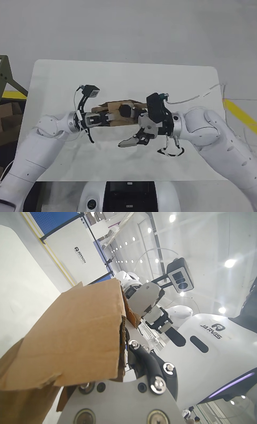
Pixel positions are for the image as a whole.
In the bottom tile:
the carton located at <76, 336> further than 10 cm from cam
no

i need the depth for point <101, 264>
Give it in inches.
105

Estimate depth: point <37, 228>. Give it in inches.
76

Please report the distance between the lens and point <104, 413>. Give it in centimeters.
5

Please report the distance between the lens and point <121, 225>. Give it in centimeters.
524

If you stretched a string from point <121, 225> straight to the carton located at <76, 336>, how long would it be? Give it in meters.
7.50

